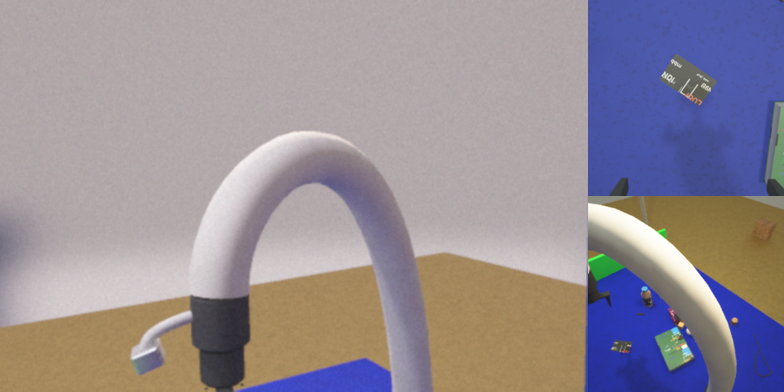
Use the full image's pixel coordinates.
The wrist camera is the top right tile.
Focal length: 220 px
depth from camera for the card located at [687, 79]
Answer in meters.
around 0.382 m

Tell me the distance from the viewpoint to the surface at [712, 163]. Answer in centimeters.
around 43.6 cm

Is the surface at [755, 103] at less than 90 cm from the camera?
yep

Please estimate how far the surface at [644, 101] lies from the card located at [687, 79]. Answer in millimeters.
around 87 mm

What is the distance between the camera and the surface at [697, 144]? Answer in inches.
around 16.7 in

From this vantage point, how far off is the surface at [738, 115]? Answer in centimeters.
around 40.5 cm

